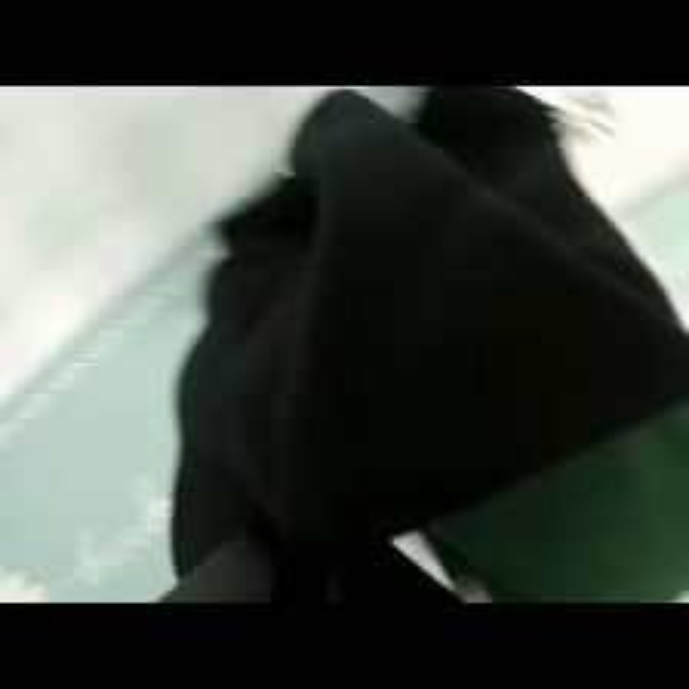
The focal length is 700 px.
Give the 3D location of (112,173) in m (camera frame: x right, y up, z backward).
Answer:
(-0.129, 0.145, -0.488)

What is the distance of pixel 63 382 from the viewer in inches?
20.52

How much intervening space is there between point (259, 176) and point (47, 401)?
0.750 feet

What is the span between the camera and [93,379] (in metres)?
0.517

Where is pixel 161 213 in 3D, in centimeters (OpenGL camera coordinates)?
(-9.5, 11.7, -48.7)

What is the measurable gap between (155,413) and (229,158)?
0.187 metres

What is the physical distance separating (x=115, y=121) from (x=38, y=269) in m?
0.119

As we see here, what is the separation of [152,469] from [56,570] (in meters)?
0.120

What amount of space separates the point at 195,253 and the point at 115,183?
2.95 inches

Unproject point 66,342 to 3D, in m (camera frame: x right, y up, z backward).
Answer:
(-0.171, 0.029, -0.517)

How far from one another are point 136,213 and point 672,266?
35.3cm

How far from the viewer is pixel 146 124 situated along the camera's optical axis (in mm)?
476

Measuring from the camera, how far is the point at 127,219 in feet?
1.616

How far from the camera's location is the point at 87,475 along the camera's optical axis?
53.3 cm

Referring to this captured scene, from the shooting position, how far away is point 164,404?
1.676 ft

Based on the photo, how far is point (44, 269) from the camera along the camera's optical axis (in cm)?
51.0

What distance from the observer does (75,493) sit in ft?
1.763

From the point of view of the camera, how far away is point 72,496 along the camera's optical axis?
538 mm
